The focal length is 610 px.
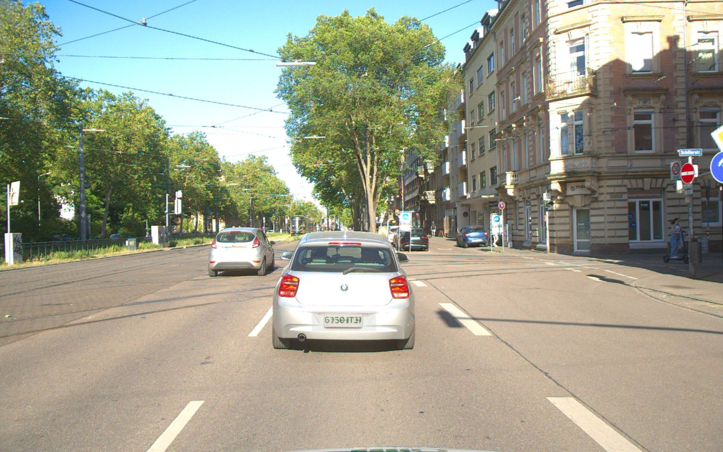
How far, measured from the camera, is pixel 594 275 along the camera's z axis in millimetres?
18152

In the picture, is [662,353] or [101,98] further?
[101,98]

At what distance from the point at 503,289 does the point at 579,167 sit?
1832 centimetres

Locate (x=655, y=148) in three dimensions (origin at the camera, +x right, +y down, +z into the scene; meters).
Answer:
(14.68, -3.57, 31.03)

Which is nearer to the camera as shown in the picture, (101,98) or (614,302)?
(614,302)

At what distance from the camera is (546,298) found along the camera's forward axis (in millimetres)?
12913

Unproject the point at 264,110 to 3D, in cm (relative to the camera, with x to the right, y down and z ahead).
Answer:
(-343, -357, 2031)

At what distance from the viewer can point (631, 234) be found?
3131cm

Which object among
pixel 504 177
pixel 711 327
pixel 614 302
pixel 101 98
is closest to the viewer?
pixel 711 327

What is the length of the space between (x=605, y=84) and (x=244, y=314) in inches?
1034

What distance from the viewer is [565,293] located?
13.8 m

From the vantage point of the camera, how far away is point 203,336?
8307 mm

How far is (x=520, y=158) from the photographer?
130 feet

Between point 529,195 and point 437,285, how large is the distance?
80.9ft

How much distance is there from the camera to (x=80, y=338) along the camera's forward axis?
8358mm

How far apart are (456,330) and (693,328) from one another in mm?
3745

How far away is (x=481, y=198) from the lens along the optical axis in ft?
156

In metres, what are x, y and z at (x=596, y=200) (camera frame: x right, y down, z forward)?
(11.76, -1.09, 31.25)

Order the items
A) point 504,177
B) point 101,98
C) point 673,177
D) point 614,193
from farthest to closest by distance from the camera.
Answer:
point 101,98 → point 504,177 → point 614,193 → point 673,177

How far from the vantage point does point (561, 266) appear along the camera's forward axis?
21100mm

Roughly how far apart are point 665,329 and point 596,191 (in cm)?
2299

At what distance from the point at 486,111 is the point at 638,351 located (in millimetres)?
43123

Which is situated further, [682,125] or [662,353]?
[682,125]
